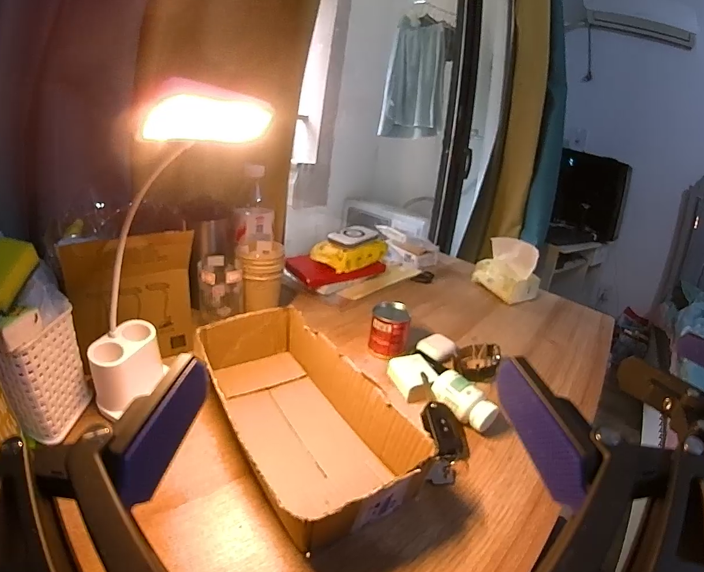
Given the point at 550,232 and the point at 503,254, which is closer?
the point at 503,254

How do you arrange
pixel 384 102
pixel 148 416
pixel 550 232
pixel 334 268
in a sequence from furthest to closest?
pixel 384 102 → pixel 550 232 → pixel 334 268 → pixel 148 416

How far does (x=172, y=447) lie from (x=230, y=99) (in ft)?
0.714

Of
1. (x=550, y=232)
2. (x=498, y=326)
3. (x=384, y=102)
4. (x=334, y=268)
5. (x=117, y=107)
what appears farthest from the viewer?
(x=384, y=102)

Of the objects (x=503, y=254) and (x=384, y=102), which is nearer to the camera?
(x=503, y=254)

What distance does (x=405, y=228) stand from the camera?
8.094 feet

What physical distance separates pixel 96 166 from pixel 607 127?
2.471 metres

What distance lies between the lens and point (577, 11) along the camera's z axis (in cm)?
143.7

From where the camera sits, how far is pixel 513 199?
1228mm

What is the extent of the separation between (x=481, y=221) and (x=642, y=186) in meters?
1.325

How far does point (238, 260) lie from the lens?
47.9 centimetres

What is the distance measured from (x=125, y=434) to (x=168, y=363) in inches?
15.09

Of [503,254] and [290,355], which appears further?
[503,254]

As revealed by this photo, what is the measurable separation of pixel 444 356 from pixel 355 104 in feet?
8.128

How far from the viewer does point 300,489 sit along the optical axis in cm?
27.3

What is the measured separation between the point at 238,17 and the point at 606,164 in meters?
1.985

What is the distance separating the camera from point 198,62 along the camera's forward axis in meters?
0.395

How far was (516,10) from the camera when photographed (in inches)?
39.82

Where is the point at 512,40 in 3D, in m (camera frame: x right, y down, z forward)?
(0.665, -0.987, 1.076)

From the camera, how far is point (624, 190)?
1517 millimetres

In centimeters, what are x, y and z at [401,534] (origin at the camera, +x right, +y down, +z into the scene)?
(4.1, 20.8, 23.9)

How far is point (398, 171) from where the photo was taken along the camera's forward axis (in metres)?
2.753

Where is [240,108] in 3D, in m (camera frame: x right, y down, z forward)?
(-0.088, -0.137, 0.241)
